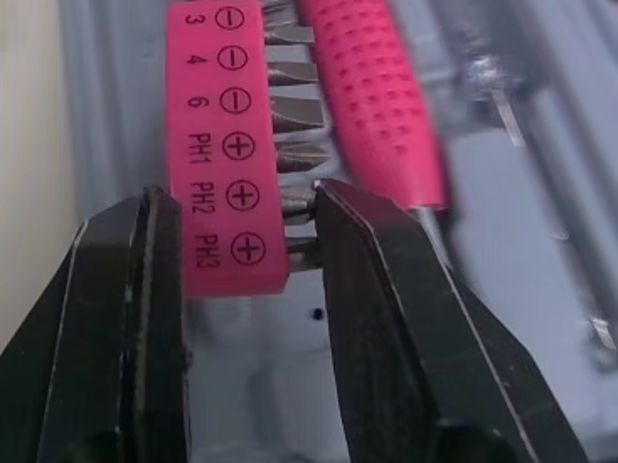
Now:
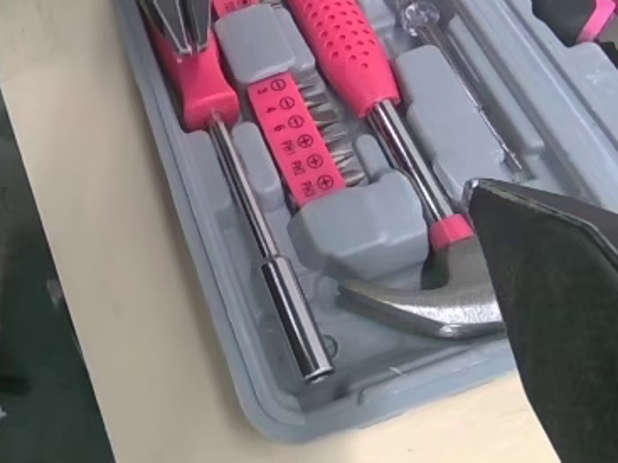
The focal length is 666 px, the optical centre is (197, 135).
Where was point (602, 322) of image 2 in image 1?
on the gripper
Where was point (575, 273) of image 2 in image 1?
on the gripper
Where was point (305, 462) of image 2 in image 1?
out of view
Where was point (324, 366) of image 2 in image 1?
out of view
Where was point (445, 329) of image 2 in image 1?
out of view
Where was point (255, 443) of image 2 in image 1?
out of view
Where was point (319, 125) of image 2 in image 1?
hidden
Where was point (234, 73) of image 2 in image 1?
hidden
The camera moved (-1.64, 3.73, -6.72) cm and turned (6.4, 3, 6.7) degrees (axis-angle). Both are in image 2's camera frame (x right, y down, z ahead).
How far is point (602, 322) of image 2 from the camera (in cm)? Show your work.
Match in image 1: it moves with the camera, so can't triangulate
Depth ≈ 6.8 cm
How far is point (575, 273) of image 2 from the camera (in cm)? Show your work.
Match in image 1: it moves with the camera, so can't triangulate
Depth ≈ 7.3 cm
